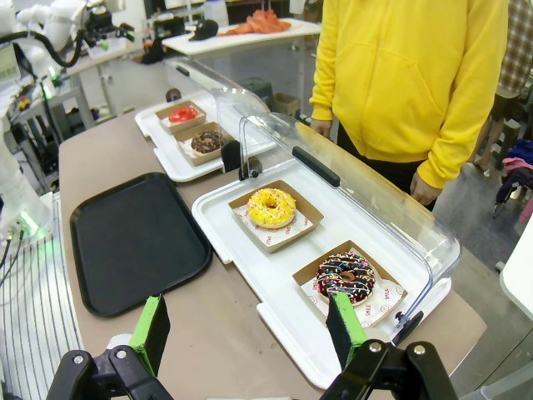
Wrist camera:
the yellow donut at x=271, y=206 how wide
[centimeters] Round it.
9
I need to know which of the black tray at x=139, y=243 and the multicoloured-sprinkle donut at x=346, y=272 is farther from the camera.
black tray
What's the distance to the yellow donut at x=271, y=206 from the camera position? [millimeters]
583
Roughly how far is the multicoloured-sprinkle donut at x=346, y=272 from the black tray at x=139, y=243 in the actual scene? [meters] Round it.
0.40
